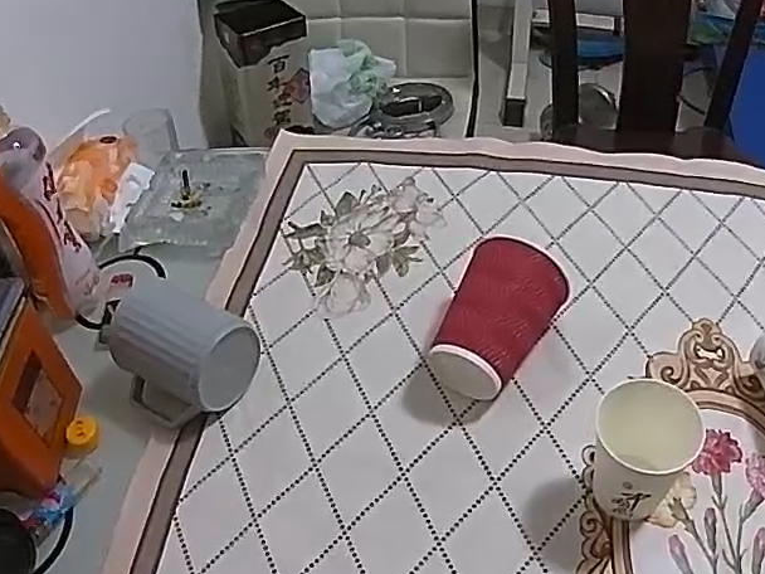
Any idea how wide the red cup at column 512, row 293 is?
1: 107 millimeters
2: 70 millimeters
2
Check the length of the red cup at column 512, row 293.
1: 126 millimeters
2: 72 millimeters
1
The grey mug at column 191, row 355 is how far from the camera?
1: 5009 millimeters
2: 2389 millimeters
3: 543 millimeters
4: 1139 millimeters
3
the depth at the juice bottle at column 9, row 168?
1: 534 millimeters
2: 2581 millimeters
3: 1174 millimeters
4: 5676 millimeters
1
